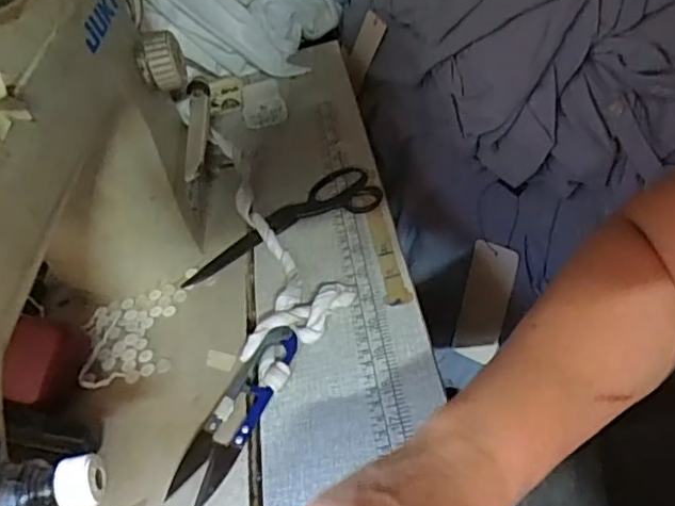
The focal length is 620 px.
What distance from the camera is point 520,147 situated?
0.565 metres

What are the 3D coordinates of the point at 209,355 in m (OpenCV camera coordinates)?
(-0.087, 0.070, 0.428)

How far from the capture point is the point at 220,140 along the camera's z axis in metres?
0.561

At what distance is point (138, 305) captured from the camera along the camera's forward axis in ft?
1.563

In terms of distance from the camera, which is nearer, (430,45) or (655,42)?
(655,42)

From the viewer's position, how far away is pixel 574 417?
29.1cm

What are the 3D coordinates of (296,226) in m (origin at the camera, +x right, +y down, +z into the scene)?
(-0.032, -0.021, 0.500)

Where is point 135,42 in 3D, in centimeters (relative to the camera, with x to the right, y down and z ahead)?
(-15.0, -15.7, 46.6)

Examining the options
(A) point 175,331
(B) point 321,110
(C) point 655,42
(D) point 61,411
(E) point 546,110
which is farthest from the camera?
(B) point 321,110

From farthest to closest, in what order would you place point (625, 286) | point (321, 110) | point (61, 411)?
point (321, 110) > point (61, 411) > point (625, 286)

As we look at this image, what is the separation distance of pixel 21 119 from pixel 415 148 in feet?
1.365

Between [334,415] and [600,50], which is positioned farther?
[600,50]

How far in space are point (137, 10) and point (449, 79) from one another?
29.4 centimetres

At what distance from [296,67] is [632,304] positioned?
0.486 meters

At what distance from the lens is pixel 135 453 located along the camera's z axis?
38.3 centimetres

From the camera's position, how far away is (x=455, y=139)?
1.941 feet

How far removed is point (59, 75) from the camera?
0.348 m

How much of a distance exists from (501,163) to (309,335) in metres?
0.279

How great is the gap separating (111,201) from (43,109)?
0.378ft

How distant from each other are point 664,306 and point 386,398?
163 millimetres

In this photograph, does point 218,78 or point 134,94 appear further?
point 218,78

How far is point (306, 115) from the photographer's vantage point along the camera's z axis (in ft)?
2.060

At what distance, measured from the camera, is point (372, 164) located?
54.5 centimetres
